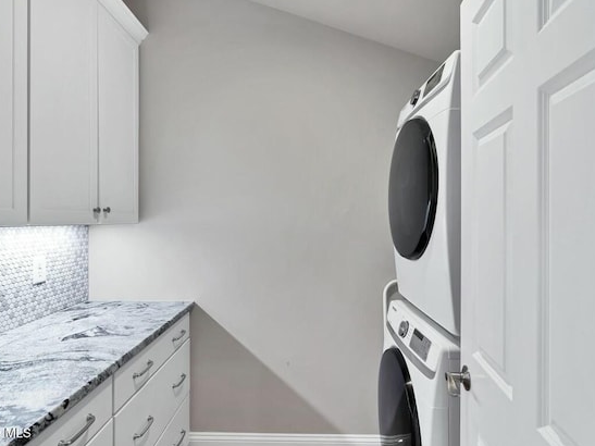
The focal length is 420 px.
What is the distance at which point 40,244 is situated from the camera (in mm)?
1916

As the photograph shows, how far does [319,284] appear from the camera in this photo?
238 centimetres

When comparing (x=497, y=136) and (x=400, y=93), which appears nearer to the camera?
(x=497, y=136)

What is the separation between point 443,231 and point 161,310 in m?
1.52

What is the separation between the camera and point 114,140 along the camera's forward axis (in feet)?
6.63

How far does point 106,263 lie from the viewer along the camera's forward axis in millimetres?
2366

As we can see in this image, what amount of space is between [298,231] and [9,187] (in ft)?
4.75

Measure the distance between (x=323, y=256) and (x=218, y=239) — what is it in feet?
2.00

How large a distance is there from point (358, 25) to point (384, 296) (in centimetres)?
143

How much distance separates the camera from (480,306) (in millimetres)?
1029

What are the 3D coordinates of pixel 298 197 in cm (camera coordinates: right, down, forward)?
(0, -15, 237)

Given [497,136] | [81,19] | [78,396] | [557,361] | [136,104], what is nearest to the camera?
[557,361]

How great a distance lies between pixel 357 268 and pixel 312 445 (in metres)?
1.04

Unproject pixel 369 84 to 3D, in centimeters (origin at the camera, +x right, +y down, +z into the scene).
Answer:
(40, -78, 235)

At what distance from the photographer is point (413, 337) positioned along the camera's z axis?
4.73 ft

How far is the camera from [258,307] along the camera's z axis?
238 centimetres

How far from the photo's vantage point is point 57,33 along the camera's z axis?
149 cm

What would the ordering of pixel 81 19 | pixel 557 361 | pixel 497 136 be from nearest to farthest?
1. pixel 557 361
2. pixel 497 136
3. pixel 81 19

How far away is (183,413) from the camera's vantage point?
2.20m

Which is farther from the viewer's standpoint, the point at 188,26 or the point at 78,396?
the point at 188,26

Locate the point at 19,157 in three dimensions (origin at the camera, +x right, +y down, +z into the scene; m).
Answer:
(-0.89, -0.21, 1.28)

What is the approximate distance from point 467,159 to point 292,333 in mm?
1566
